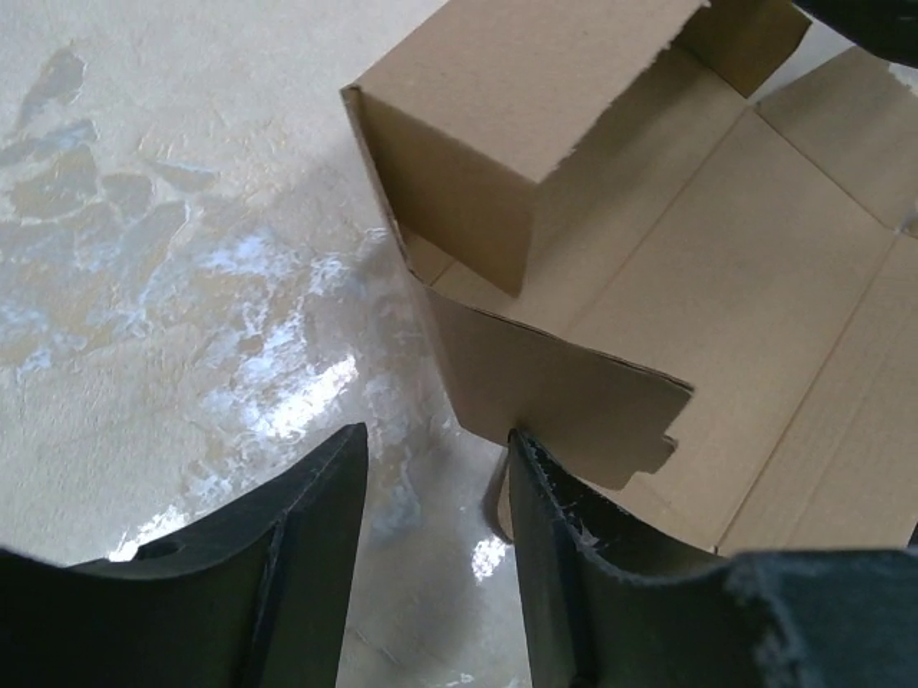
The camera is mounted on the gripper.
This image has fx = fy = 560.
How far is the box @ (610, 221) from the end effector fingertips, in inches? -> 4.9 in
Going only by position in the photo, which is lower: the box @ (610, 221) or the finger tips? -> the finger tips
